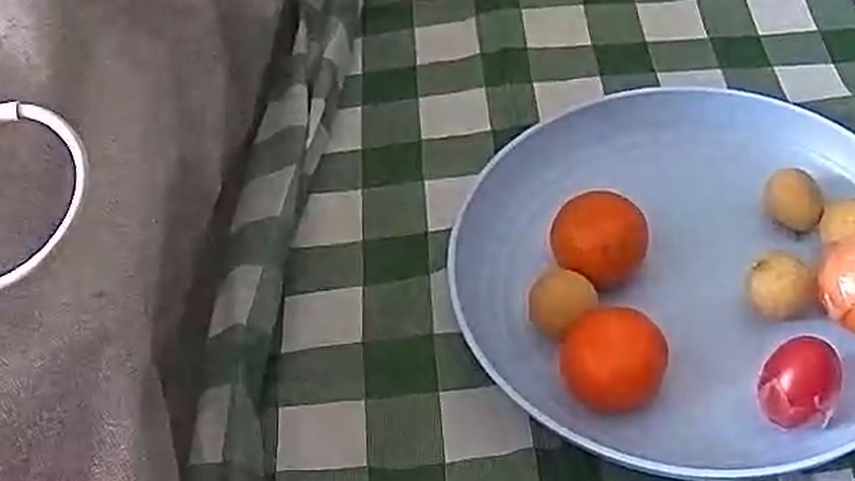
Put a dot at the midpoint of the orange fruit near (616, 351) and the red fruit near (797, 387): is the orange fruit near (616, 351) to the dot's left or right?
Left.
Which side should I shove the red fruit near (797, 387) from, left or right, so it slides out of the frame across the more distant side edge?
Right.
